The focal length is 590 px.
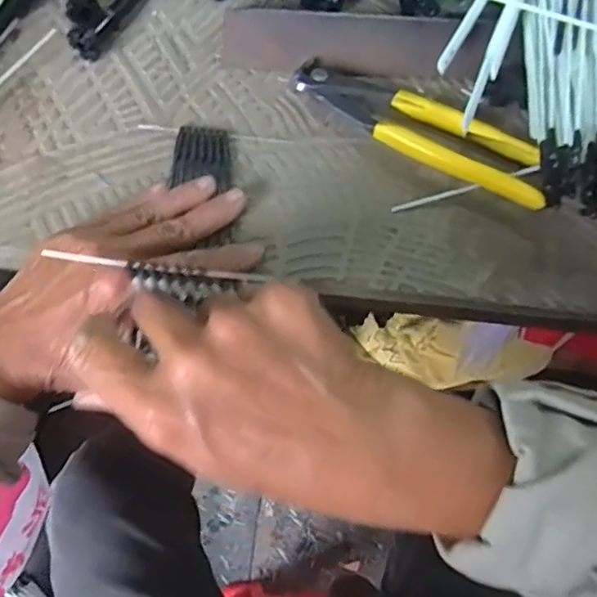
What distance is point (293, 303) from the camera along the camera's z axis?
0.200 meters

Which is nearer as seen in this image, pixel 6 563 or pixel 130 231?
pixel 130 231

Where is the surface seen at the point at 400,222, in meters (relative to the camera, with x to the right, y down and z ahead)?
(0.060, -0.045, 0.348)

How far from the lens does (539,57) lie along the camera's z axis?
0.348 m

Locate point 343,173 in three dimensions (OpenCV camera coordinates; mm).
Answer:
(27, -76, 360)

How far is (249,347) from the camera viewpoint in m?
0.193

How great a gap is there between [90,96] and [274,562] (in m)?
0.876

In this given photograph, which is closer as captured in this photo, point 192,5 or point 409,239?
point 409,239

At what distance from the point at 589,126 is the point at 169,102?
9.71 inches

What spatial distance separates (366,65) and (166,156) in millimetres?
143

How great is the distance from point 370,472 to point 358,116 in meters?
0.243

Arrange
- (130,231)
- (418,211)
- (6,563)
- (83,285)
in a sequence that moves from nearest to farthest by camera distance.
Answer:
(83,285), (130,231), (418,211), (6,563)

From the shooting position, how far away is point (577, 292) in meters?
0.339

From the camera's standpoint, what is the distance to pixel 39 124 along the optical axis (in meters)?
0.362

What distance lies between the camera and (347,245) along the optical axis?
1.122 ft

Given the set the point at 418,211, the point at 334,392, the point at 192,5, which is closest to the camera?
the point at 334,392

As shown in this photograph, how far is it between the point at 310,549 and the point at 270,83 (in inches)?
34.11

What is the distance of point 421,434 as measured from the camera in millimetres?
203

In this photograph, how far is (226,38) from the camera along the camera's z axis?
0.379m

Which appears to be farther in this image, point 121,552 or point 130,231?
point 121,552

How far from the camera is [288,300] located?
0.655 ft

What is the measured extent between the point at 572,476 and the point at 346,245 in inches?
7.11

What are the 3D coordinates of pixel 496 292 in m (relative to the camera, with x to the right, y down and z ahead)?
(0.112, -0.003, 0.335)
